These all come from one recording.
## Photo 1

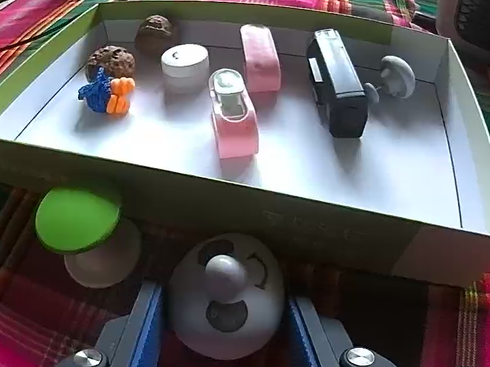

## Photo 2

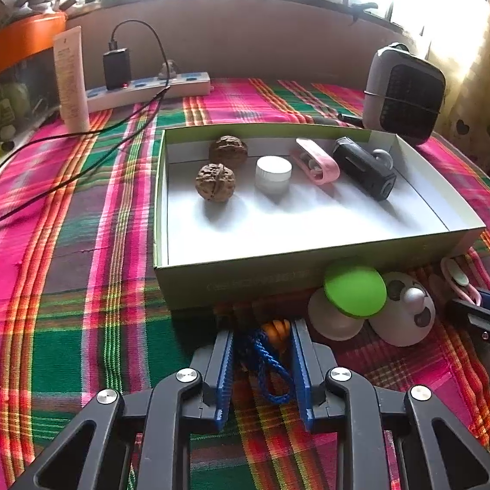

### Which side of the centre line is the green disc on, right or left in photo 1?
Left

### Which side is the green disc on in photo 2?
Right

